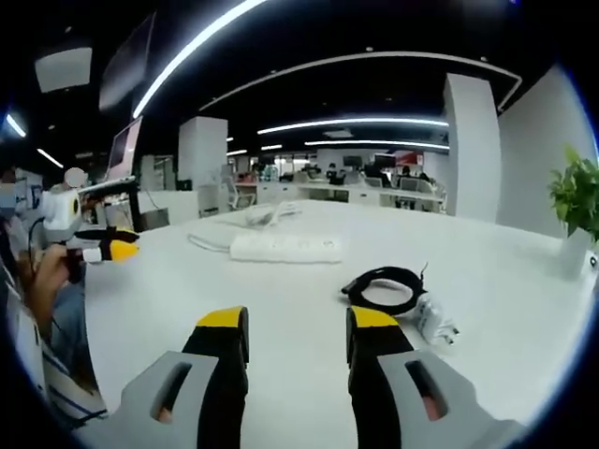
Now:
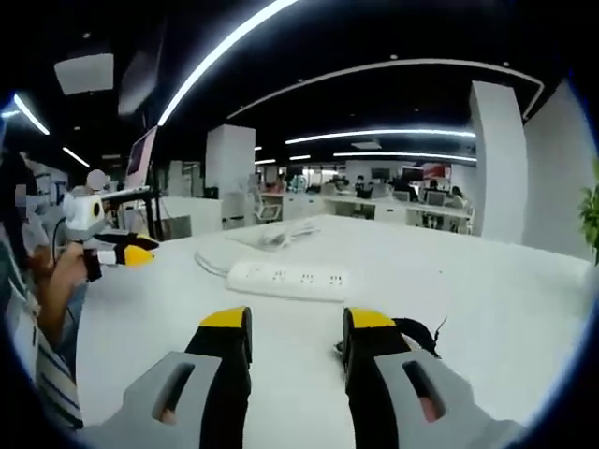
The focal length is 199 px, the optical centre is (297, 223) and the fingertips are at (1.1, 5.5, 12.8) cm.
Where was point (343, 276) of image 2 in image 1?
[335, 241]
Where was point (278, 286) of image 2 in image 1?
[277, 253]
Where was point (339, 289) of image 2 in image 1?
[332, 252]
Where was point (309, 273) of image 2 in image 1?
[304, 240]
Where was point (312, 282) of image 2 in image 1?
[307, 247]
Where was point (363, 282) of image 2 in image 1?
[352, 249]
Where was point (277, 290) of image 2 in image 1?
[276, 256]
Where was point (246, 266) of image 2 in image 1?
[246, 238]
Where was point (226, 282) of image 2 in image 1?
[228, 254]
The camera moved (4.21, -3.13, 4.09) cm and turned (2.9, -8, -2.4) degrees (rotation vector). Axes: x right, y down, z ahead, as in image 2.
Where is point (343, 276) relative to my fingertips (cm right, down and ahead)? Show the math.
Match in image 1: (335, 241)
Lens distortion: too large to triangulate
Estimated depth ≈ 30.9 cm
Right of the camera ≈ 7.6 cm
Down from the camera ≈ 8.6 cm
From the fingertips = (right, down, depth) − fingertips = (7.6, 8.6, 30.9) − (1.1, 5.5, 12.8) = (6.5, 3.1, 18.1) cm
If I closed now, would that point be between the fingertips? no
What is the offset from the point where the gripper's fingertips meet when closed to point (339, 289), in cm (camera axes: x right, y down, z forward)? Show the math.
Match in image 1: (332, 252)
Lens distortion: too large to triangulate
Estimated depth ≈ 29.3 cm
Right of the camera ≈ 6.6 cm
Down from the camera ≈ 10.2 cm
From the fingertips = (right, down, depth) − fingertips = (6.6, 10.2, 29.3) − (1.1, 5.5, 12.8) = (5.5, 4.7, 16.5) cm
If I closed now, would that point be between the fingertips? no
